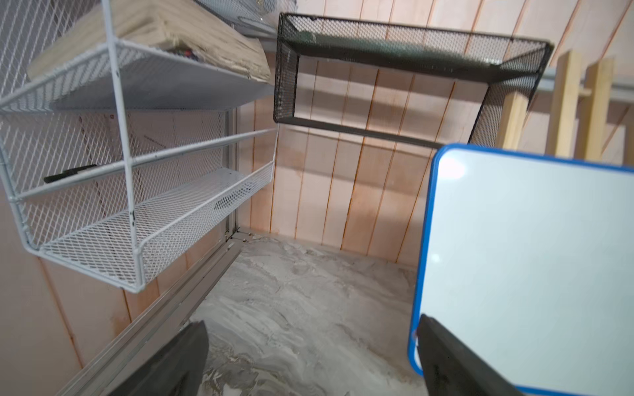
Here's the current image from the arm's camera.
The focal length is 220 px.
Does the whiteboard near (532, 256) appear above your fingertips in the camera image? Yes.
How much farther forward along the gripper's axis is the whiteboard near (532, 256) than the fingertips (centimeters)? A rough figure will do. Around 8 centimeters to go.
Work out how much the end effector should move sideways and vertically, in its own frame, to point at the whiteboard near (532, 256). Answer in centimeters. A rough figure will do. The gripper should go 18 centimeters to the right and 3 centimeters down.
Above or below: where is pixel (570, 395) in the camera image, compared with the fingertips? Pixel (570, 395) appears below the fingertips in the camera image.
